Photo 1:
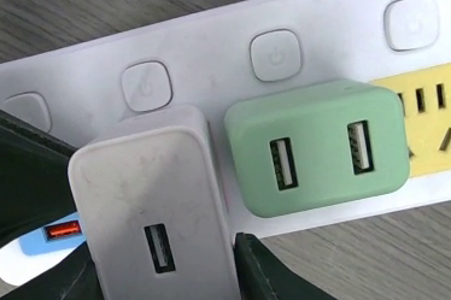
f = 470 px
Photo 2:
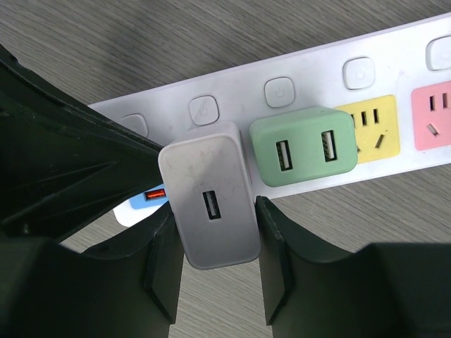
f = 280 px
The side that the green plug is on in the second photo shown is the right.
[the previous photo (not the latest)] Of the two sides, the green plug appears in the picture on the right.
